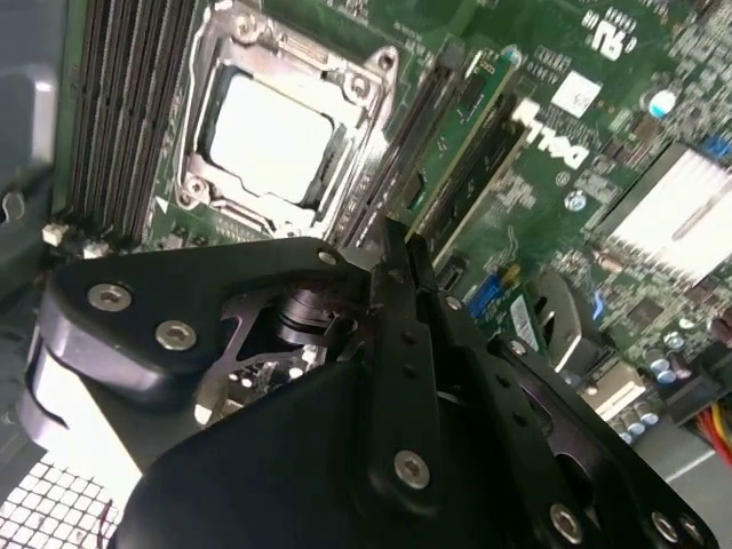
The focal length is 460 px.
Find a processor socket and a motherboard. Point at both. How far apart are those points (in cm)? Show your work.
Processor socket: at (286, 113), depth ~ 17.5 cm
Motherboard: at (547, 137), depth ~ 17.3 cm
Offset across the image ~ 10.1 cm
Depth offset = 17.5 - 17.3 = 0.2 cm
Distance = sqrt(offset across the image**2 + depth offset**2) = sqrt(10.1**2 + 0.2**2) = 10.1 cm
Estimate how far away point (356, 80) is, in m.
0.17
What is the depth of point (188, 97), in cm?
18.2
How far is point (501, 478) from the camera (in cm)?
7.4
